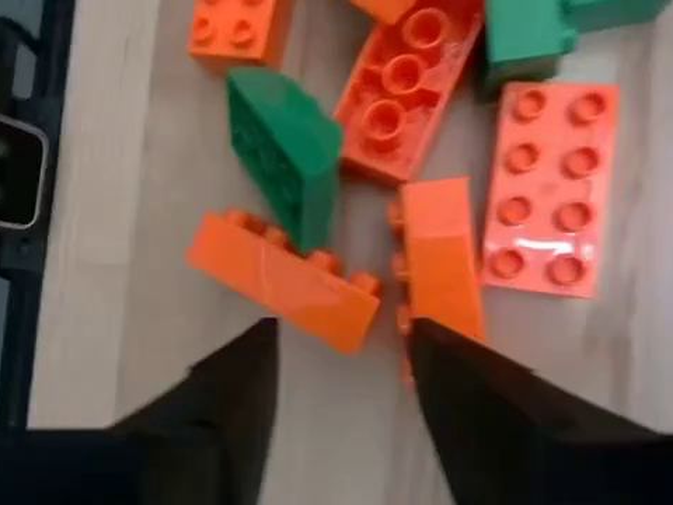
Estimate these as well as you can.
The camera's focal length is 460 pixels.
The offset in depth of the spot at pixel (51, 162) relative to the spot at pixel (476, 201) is 32 millimeters.
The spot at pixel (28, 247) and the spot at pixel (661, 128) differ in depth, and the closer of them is the spot at pixel (661, 128).
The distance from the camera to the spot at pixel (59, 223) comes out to 197 millimeters.
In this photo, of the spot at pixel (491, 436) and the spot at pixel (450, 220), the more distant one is the spot at pixel (450, 220).
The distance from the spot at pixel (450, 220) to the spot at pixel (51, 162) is 174 millimeters.
